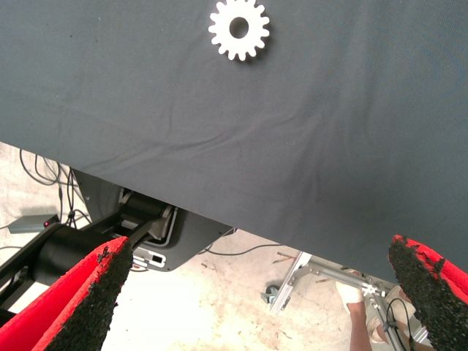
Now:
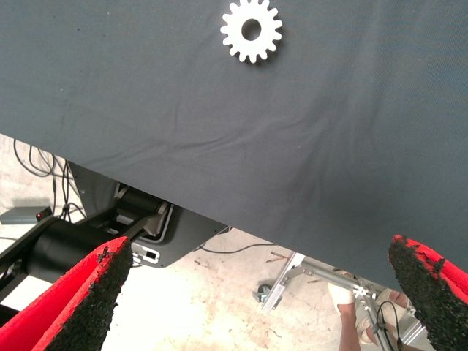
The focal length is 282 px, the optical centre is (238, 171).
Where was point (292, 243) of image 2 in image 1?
[292, 240]
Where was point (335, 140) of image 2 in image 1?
[329, 135]
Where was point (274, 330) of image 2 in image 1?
[284, 331]
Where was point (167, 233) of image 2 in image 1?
[172, 237]
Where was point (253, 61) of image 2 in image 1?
[242, 58]
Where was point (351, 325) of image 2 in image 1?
[361, 323]
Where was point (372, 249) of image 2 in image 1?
[373, 244]
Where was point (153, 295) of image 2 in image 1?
[162, 299]
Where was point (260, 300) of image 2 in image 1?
[268, 302]
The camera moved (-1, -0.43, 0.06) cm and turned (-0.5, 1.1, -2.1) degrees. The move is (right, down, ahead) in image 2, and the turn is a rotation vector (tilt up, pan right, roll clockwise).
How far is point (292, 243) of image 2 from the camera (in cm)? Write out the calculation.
Same point in image 1: (292, 240)
Lens distortion: small
Without the rotation = (292, 240) rotated by (0.5, -1.1, 2.1) degrees = (284, 239)
Parallax in x = 284 - 292 = -8 px, too small to triangulate
Estimated depth ≈ 32.2 cm
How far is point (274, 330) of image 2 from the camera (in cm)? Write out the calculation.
Same point in image 1: (284, 331)
Lens distortion: small
Without the rotation = (284, 331) rotated by (0.5, -1.1, 2.1) degrees = (272, 329)
Parallax in x = 272 - 274 = -2 px, too small to triangulate
Estimated depth ≈ 143.2 cm
